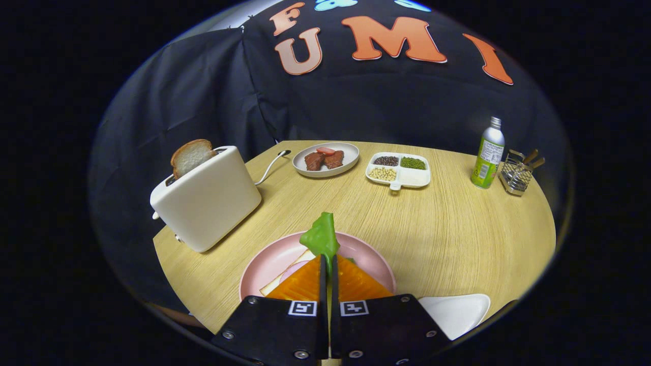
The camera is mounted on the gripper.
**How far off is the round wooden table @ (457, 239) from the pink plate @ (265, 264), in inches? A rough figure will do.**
12 in

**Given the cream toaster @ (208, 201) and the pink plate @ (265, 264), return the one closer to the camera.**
The pink plate

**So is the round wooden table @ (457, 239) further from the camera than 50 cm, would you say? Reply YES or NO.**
NO

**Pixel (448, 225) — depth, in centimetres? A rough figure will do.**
23 cm

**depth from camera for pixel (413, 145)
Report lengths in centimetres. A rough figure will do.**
60 cm

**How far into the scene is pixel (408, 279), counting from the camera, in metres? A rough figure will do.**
0.18 m

